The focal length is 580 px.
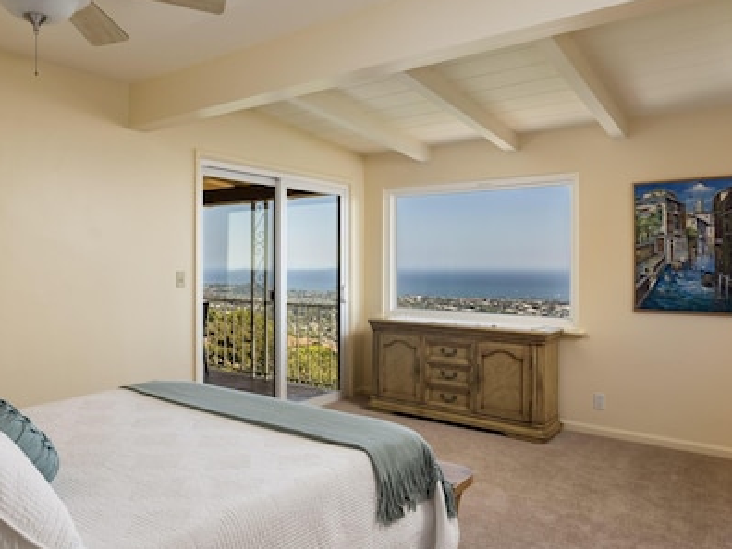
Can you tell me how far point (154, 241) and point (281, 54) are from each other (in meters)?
1.60

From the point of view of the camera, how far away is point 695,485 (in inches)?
138

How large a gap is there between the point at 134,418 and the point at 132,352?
1513mm

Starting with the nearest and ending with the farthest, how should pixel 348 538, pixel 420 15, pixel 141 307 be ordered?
1. pixel 348 538
2. pixel 420 15
3. pixel 141 307

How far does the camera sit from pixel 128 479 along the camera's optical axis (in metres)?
1.67

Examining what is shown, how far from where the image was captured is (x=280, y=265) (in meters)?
4.74

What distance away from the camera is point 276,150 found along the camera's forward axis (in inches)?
182

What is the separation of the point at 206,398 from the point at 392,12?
6.13 ft

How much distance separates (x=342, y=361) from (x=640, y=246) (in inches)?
106

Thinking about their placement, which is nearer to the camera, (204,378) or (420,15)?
(420,15)

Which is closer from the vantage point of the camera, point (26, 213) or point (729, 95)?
point (26, 213)

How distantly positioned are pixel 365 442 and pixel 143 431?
820 mm

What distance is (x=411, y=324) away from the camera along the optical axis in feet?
16.1

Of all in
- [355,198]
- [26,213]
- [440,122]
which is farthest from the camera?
[355,198]

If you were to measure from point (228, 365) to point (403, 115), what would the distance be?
2376mm

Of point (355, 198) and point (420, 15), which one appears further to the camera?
point (355, 198)

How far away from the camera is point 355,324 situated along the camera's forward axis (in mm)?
5606

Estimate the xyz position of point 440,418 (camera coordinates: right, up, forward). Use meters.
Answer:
(0.59, -1.15, 4.74)

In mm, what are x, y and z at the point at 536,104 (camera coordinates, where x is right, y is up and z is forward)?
(1150, 1155, 3973)

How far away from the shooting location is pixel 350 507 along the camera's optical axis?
1778mm

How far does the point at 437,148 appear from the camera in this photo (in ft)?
17.0

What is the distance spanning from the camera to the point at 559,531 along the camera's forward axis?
289 cm

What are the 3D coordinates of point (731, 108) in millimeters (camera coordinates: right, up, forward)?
(2402, 1103, 3939)
